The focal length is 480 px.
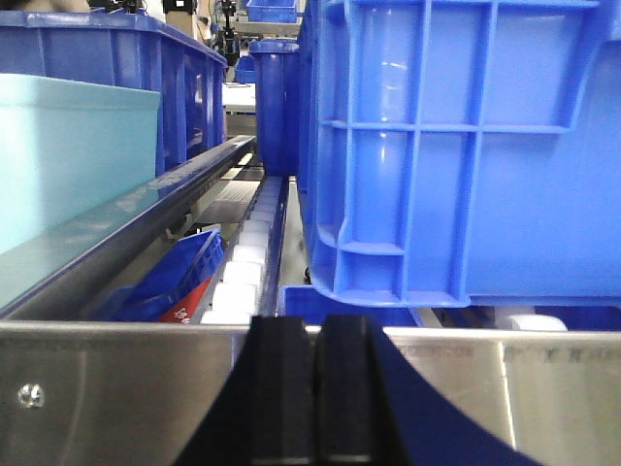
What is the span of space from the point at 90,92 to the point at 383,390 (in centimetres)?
30.5

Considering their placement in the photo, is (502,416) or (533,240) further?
(533,240)

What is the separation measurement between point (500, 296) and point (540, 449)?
0.083 metres

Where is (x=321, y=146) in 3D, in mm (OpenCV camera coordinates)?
(5, -34, 228)

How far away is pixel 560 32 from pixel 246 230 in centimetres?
26.5

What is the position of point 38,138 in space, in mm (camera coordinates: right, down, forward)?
(-148, -43, 263)

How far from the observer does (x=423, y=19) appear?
19.4cm

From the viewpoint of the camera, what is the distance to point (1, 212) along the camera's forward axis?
25.9 centimetres

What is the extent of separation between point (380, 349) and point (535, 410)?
0.103 meters

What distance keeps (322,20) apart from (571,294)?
6.97 inches

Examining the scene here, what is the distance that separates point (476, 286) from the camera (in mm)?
233

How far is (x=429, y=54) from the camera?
0.660 ft

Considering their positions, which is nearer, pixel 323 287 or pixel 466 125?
pixel 466 125

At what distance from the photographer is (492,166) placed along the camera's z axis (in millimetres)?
215

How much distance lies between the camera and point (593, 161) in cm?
21.7

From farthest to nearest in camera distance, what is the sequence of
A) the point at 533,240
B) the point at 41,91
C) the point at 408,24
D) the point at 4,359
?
the point at 41,91, the point at 533,240, the point at 408,24, the point at 4,359

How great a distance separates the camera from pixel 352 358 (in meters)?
0.094

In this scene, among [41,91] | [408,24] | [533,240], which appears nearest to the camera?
[408,24]

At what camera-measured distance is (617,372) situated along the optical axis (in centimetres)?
17.0

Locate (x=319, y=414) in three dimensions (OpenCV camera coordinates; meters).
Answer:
(0.002, 0.032, 0.079)

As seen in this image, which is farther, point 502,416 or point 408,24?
point 408,24

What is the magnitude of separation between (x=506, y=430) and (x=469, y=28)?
153 mm

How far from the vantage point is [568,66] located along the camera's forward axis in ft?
0.666
